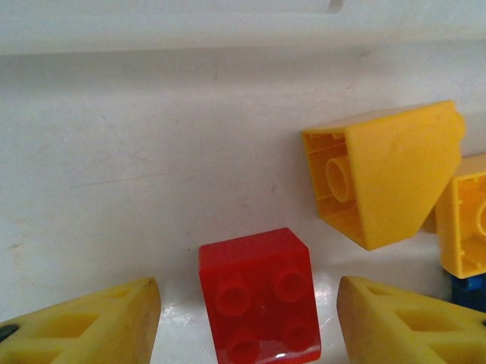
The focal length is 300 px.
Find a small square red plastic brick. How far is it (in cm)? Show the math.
Position in the image: (258, 292)
Edges: (207, 308), (313, 292)
Size in pixels = sqrt((313 - 207)^2 + (308 - 292)^2) = 107 px
Actual size: about 3.0 cm
Depth = focal length * actual size / size in pixels = 300 * 3.0 / 107 = 8.4 cm
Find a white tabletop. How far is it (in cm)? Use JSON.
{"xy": [114, 152], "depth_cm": 9.1}
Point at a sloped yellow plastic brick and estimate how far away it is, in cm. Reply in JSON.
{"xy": [387, 170], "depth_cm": 7.1}
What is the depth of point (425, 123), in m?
0.07
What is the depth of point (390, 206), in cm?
7.3
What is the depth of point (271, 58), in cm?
9.3
